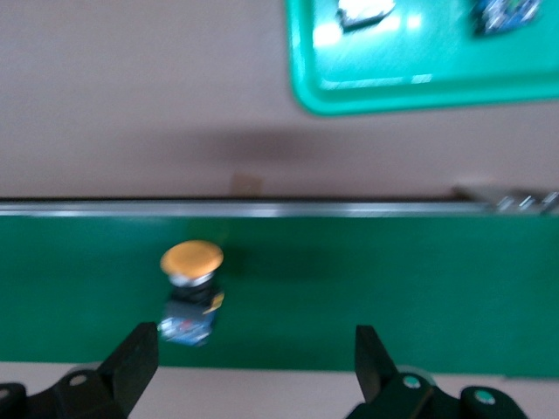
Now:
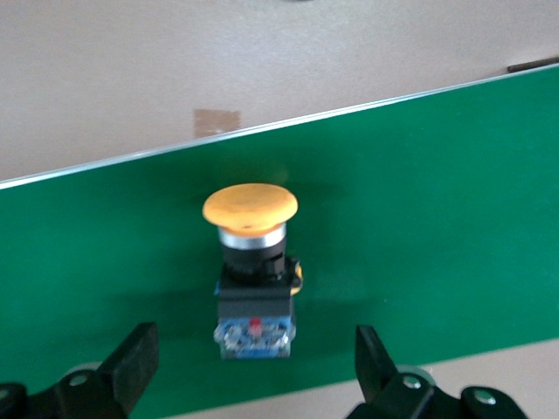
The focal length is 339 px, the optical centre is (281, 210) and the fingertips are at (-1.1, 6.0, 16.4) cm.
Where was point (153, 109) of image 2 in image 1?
[204, 168]
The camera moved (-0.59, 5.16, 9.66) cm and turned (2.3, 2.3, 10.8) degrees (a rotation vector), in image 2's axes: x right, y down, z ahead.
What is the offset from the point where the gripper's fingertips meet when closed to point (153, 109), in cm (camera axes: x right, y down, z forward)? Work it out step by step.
Same point in image 1: (204, 168)
Lens distortion: small
Corrected for the turn = (204, 168) rotated by (-2.3, -2.3, -10.8) degrees = (185, 198)
Disparity in y = 198 − 109 = 89 px
Pixels from centre = 198 − 210 = -12 px
Depth = (focal length × move down − pixels from centre × move ahead) ÷ disparity = (339 × 5.16 − (-12) × 9.66) ÷ 89 = (1749.24 − (-115.92)) ÷ 89 = 1865.16 ÷ 89 = 21.0 cm
Right of the camera = (x − centre x) × depth ÷ focal length = (153 − 281) × 21.0 ÷ 339 = -7.9 cm
Down from the camera = (y − centre y) × depth ÷ focal length = (109 − 210) × 21.0 ÷ 339 = -6.3 cm
Offset = (right, down, depth) − fingertips = (-7.9, -6.3, 21.0) − (-1.1, 6.0, 16.4) = (-6.8, -12.3, 4.6) cm
Would the fingertips close on that exact spot? no
